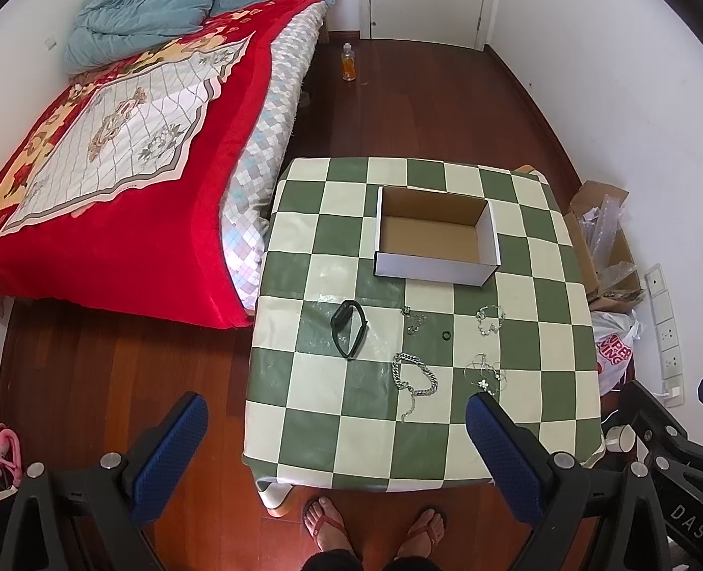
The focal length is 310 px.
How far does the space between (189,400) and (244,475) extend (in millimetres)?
849

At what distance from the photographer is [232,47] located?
83.0 cm

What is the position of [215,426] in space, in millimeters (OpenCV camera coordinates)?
(-399, 416, 792)

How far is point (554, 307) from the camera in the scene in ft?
1.481

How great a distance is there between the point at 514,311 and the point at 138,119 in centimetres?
107.0

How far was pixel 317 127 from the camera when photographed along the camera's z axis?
4.241 feet

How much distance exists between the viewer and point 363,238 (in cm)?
50.9

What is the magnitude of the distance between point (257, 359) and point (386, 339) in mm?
187

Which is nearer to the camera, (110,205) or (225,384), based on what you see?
(110,205)

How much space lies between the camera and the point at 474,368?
416 mm

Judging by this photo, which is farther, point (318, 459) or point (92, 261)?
point (92, 261)

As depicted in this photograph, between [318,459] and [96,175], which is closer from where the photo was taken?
[318,459]

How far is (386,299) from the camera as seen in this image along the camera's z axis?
464 mm

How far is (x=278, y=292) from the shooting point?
1.545ft

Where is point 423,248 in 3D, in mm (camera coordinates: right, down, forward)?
(118, -62, 499)

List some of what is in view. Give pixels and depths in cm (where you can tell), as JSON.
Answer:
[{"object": "empty white cardboard box", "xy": [436, 234], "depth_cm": 50.9}, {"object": "black wristband", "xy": [350, 327], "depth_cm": 44.7}, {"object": "thick silver chain", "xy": [414, 375]}, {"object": "red blanket", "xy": [129, 241], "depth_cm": 48.3}, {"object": "orange bottle", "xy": [347, 62], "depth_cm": 138.1}, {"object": "small dark ring", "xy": [446, 335]}]

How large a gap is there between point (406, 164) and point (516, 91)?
1655 mm

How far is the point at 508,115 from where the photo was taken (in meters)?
1.375
